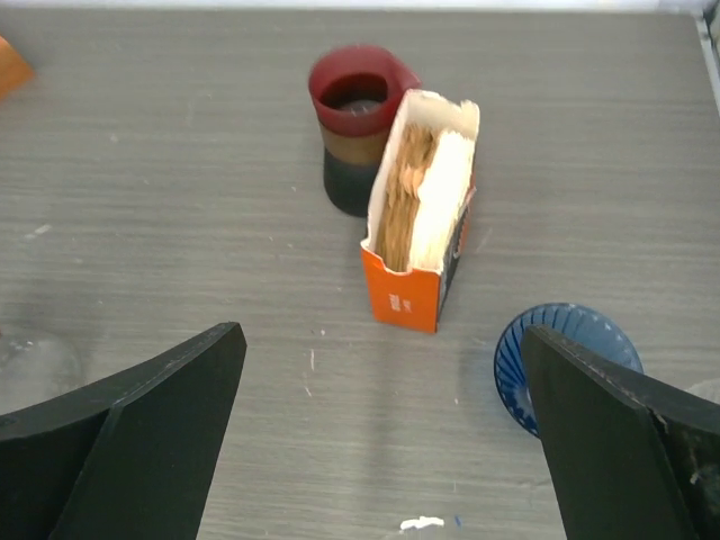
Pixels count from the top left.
**Question:** Need depth of the surface at x=500, y=498 from the camera. Roughly is fine.
**Answer:** ~35 cm

**Question:** Q: distance between the surface at x=276, y=241 and the surface at x=529, y=487? Roughly is fine.
**Answer:** ~30 cm

**Question:** At what distance from the camera does the surface at x=530, y=443 appear? Roughly is fine.
**Answer:** ~36 cm

**Question:** is the surface at x=611, y=405 more distant from the lens than the surface at x=530, y=271
**Answer:** no

**Question:** Report the depth difference of the surface at x=529, y=487 with respect to the surface at x=565, y=491. Roughly is fine.
**Answer:** ~24 cm

**Question:** distance camera the surface at x=276, y=241
Roughly is fine.
**Answer:** ~46 cm

